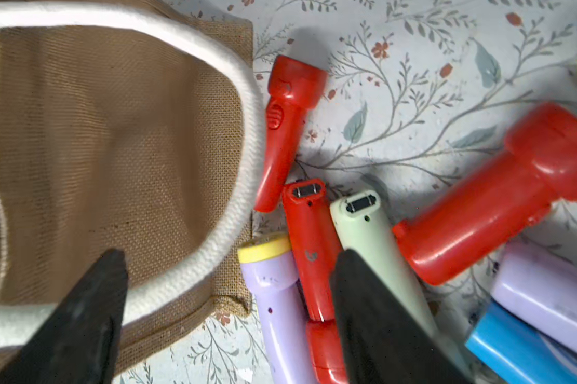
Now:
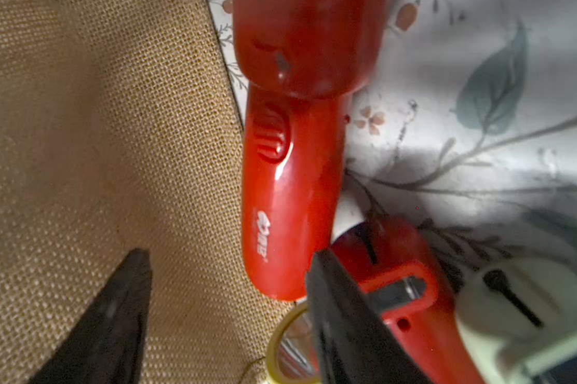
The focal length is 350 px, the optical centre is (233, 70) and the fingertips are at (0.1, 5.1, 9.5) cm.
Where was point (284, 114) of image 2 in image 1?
[283, 113]
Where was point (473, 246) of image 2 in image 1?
[342, 194]
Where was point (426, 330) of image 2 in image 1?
[317, 208]
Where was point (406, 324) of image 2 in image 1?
[311, 203]
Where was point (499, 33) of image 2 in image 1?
[359, 105]
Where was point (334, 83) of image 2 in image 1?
[302, 102]
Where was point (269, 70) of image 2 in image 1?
[283, 93]
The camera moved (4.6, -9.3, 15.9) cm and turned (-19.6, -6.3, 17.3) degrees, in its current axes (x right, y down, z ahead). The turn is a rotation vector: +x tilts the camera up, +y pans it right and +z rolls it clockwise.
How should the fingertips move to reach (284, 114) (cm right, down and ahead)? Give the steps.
In image 1: (283, 113)
Lens distortion: small
Corrected for the turn = (283, 113) rotated by (19.6, 6.3, -17.3) degrees = (317, -31)
Disparity in y = -31 - 114 = -145 px
Pixels from centre = -31 - 70 = -101 px
Depth = (focal length * move down - pixels from centre * move ahead) / disparity = (350 * (-9.3) - (-101) * 15.9) / (-145) = (-3255 - (-1605.9)) / (-145) = -1649.1 / (-145) = 11.4 cm
Right of the camera = (x - centre x) * depth / focal length = (284 - 233) * 11.4 / 350 = 1.7 cm
Down from the camera = (y - centre y) * depth / focal length = (114 - 70) * 11.4 / 350 = 1.4 cm
Offset = (right, down, depth) - fingertips = (1.7, 1.4, 11.4) - (0.1, 5.1, 9.5) = (1.6, -3.7, 1.9) cm
Would closing now pinch that exact spot? no
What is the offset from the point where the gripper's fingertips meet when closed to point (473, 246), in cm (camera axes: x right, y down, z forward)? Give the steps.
In image 1: (342, 194)
Lens distortion: small
Corrected for the turn = (342, 194) rotated by (19.6, 6.3, -17.3) degrees = (394, 30)
Disparity in y = 30 - 246 = -216 px
Pixels from centre = 30 - 70 = -40 px
Depth = (focal length * move down - pixels from centre * move ahead) / disparity = (350 * (-9.3) - (-40) * 15.9) / (-216) = (-3255 - (-636)) / (-216) = -2619 / (-216) = 12.1 cm
Right of the camera: about 8.3 cm
Down from the camera: about 5.7 cm
Offset = (right, down, depth) - fingertips = (8.3, 5.7, 12.1) - (0.1, 5.1, 9.5) = (8.2, 0.6, 2.6) cm
Would closing now pinch that exact spot? no
